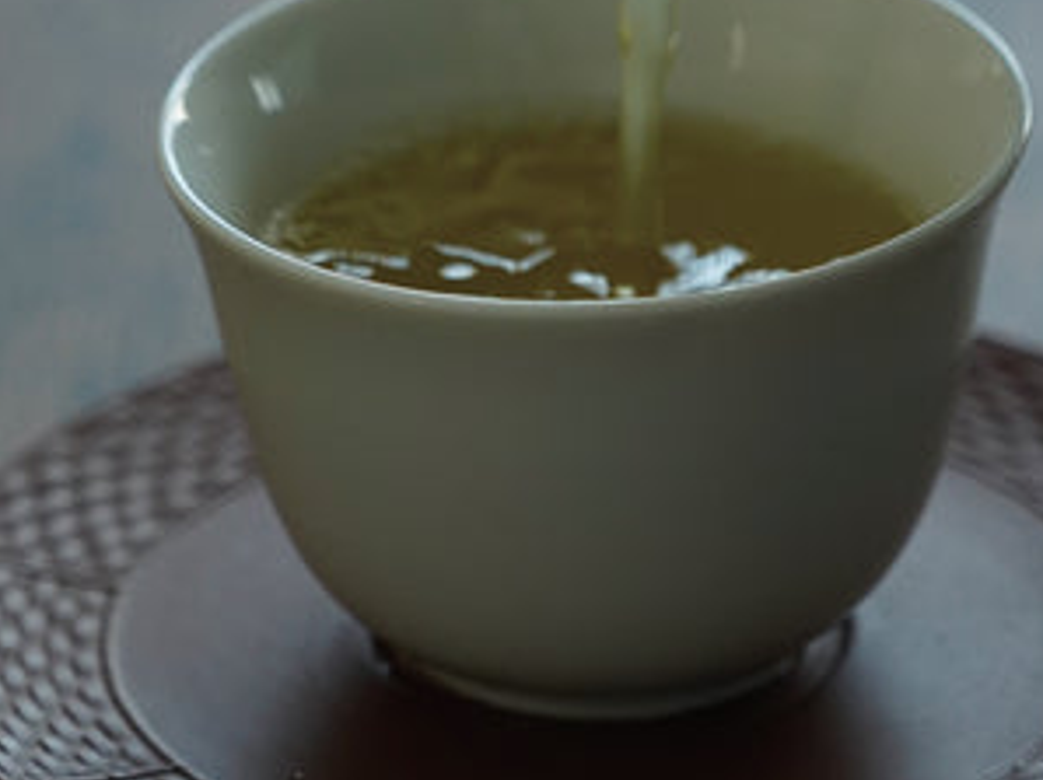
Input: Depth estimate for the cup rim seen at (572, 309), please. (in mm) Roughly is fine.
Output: About 498 millimeters.
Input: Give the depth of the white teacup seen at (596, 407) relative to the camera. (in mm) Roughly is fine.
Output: About 503 millimeters.
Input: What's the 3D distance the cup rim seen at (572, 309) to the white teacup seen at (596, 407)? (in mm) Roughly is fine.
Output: About 12 millimeters.
